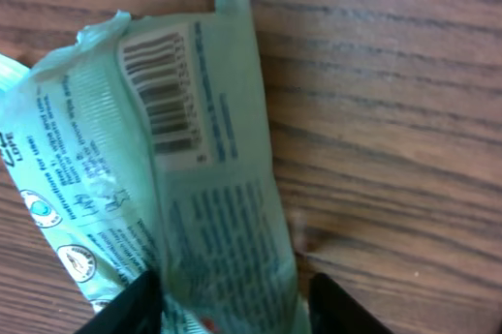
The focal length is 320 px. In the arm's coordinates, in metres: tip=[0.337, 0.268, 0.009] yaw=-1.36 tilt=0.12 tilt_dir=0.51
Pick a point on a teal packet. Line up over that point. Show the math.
Teal packet: pixel (125, 125)
Going straight down, the gripper lands at: (241, 287)
Gap right in the image ≈ -0.028 m
Gap up in the image ≈ 0.049 m
Image right, in the arm's axes = (cos(yaw), sin(yaw)) = (cos(-1.36), sin(-1.36)) = (0.209, -0.978)
Image up, in the arm's axes = (-sin(yaw), cos(yaw)) = (0.978, 0.209)
Move = gap right * image right + gap up * image up = -0.028 * (0.209, -0.978) + 0.049 * (0.978, 0.209) = (0.042, 0.038) m
Goal = tip + move = (0.337, 0.268) + (0.042, 0.038) = (0.379, 0.306) m
Distance to move = sqrt(0.042^2 + 0.038^2) = 0.057 m
Lined up to begin with (within 0.02 m)? 0.057 >= 0.02, so no
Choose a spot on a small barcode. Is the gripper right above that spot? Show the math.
Small barcode: pixel (153, 53)
Going straight down, the gripper lands at: (241, 287)
Gap right in the image ≈ -0.020 m
Gap up in the image ≈ 0.066 m
Image right, in the arm's axes = (cos(yaw), sin(yaw)) = (cos(-1.36), sin(-1.36)) = (0.209, -0.978)
Image up, in the arm's axes = (-sin(yaw), cos(yaw)) = (0.978, 0.209)
Move = gap right * image right + gap up * image up = -0.020 * (0.209, -0.978) + 0.066 * (0.978, 0.209) = (0.060, 0.033) m
Goal = tip + move = (0.337, 0.268) + (0.060, 0.033) = (0.397, 0.301) m
Distance to move = sqrt(0.060^2 + 0.033^2) = 0.068 m
Lined up (within 0.02 m)? 0.068 >= 0.02, so no
